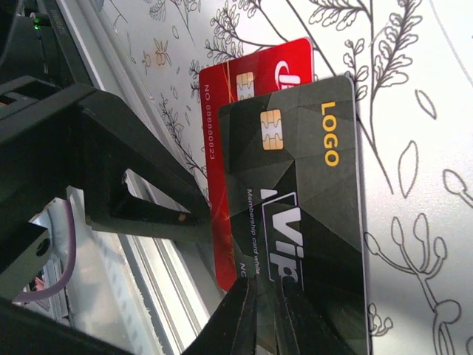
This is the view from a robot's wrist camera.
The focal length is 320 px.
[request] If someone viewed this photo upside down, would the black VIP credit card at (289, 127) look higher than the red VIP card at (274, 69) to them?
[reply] Yes.
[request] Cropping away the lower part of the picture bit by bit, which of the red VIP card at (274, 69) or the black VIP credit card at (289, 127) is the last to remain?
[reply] The red VIP card.
